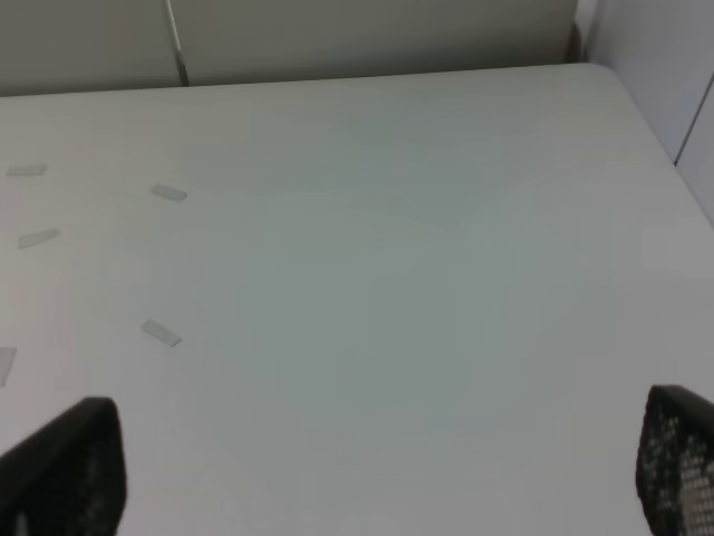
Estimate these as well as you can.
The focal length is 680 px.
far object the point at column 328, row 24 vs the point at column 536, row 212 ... point at column 328, row 24
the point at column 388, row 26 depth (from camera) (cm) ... 69.6
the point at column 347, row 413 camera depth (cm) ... 41.8
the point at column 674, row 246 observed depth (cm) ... 51.4
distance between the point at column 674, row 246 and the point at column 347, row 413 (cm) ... 28.2
